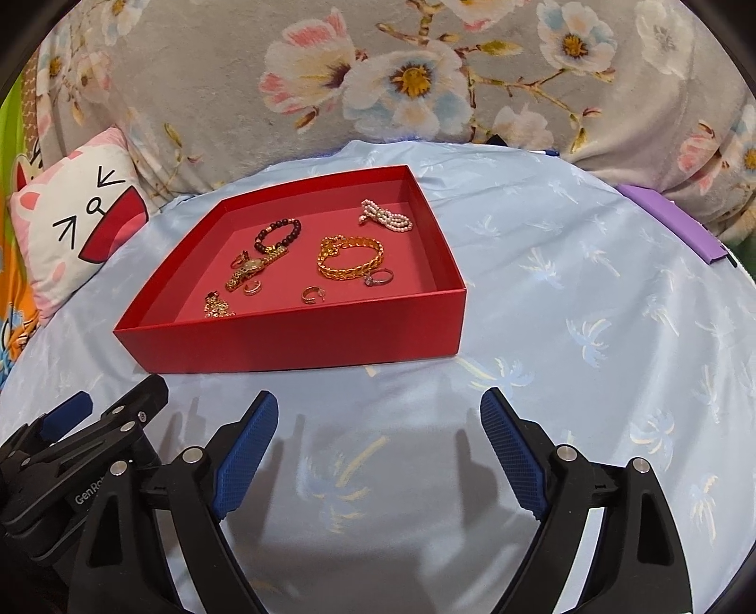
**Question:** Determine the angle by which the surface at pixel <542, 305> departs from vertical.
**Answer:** 90 deg

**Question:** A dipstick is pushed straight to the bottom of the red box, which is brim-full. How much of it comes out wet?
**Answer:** 4.8cm

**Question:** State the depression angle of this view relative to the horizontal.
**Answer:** 42 deg

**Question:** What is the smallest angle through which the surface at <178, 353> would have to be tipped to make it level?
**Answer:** 90 deg

